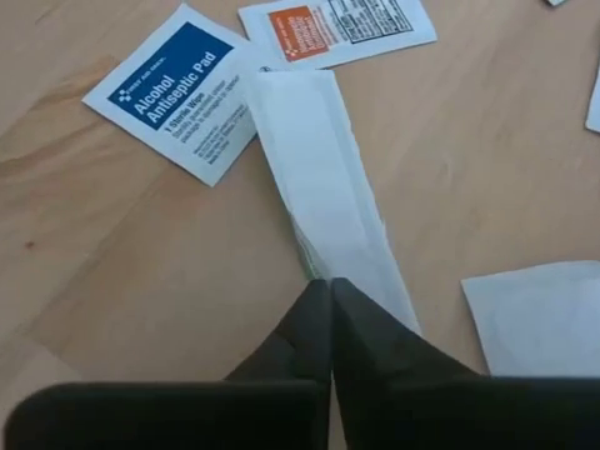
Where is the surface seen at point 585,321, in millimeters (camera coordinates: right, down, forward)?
(80, 27, 114)

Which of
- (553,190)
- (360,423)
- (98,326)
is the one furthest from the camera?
(553,190)

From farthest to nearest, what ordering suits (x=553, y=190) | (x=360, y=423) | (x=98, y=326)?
(x=553, y=190) > (x=98, y=326) > (x=360, y=423)

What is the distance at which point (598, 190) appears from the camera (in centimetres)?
12.9

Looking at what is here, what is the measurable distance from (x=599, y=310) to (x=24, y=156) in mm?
170

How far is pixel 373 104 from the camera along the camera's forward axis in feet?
0.428

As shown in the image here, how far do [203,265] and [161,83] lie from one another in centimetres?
6.0

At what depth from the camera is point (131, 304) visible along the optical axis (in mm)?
106

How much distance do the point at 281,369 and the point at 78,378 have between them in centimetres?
6.8

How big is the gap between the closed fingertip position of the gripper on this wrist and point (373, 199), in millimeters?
31

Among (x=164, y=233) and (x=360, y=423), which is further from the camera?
(x=164, y=233)

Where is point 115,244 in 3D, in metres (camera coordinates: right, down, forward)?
(-0.051, 0.005, 0.110)

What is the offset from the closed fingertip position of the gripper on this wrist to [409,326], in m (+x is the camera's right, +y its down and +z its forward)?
(0.021, 0.009, 0.001)

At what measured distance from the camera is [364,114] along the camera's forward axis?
5.08 inches

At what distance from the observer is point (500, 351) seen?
11.0 centimetres

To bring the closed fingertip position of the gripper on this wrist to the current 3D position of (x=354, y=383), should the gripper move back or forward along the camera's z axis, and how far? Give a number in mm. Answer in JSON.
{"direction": "back", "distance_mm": 32}

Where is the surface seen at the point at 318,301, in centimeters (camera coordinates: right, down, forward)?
(0.4, 1.7, 8.8)

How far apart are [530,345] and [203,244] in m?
0.094

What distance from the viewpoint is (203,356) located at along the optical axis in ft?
0.340

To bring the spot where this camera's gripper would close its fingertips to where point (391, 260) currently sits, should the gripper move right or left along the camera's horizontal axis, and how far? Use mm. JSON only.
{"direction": "right", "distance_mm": 18}

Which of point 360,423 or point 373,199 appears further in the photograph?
point 373,199

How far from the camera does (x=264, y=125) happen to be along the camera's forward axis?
119mm

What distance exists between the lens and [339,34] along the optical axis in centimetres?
13.7

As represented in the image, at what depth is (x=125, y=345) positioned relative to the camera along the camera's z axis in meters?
0.102

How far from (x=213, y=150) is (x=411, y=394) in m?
0.090

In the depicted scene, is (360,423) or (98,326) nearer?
(360,423)

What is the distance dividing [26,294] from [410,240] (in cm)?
10.5
